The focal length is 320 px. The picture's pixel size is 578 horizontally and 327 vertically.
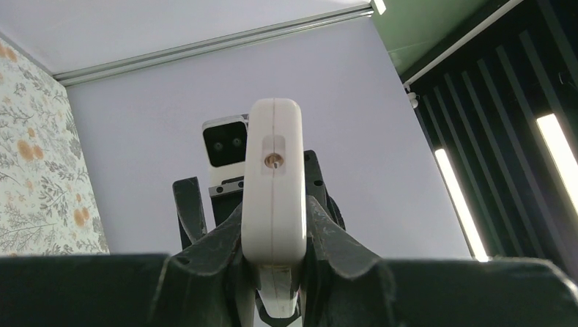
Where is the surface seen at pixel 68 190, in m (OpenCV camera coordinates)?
(-0.466, 0.058, 0.656)

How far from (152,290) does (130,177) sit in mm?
889

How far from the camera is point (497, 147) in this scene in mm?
2132

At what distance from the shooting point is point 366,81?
98.1cm

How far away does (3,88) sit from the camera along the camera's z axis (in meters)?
0.542

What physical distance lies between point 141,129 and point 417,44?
2087 millimetres

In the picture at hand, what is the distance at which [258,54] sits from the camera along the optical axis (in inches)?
37.12

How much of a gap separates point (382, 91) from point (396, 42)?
141.6 centimetres

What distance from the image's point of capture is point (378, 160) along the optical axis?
935 mm

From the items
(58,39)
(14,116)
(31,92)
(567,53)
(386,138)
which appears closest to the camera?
(14,116)

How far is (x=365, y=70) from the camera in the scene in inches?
38.85

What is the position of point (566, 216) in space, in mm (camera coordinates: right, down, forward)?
(1733, 331, 1960)

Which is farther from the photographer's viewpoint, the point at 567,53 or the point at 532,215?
the point at 532,215

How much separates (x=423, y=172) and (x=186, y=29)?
784 millimetres

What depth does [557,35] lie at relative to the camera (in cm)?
171.1

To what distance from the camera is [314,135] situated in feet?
3.030

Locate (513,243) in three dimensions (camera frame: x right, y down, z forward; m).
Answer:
(1.595, 0.570, 2.233)

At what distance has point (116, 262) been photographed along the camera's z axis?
3.4 centimetres

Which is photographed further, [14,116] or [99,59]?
[99,59]

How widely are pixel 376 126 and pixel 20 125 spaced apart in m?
0.849

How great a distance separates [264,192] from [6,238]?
537 mm

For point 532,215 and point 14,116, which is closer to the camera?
point 14,116

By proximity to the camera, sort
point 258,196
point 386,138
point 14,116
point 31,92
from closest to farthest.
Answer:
point 258,196, point 14,116, point 31,92, point 386,138
